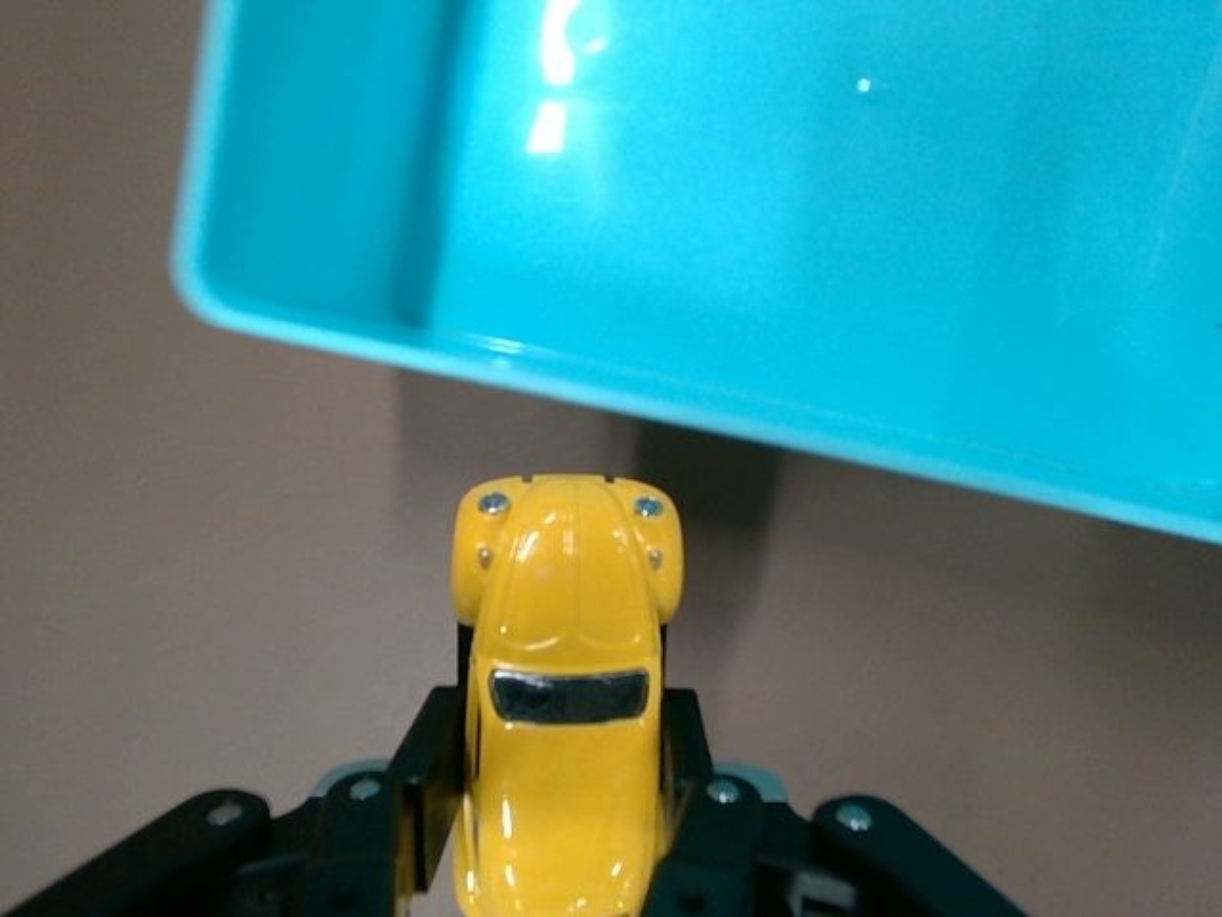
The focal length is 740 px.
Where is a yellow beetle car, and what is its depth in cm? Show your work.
Pixel: (566, 558)
Edges: (468, 696), (661, 696)
Apparent size = 661 − 468 = 193 px
Real size ≈ 3.6 cm
Distance from the camera = focal length × real size / apparent size = 740 × 3.6 / 193 = 13.8 cm
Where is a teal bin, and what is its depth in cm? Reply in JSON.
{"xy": [888, 234], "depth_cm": 25.3}
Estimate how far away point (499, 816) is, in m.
0.134
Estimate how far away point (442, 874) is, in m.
0.280
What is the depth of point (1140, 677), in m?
0.261
